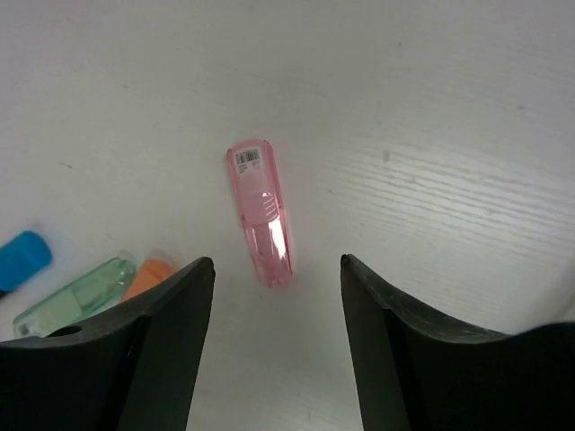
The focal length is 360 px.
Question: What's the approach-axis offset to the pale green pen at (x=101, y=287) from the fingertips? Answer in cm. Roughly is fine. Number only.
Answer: 2

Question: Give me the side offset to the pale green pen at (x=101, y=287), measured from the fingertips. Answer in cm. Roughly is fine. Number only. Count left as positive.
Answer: 11

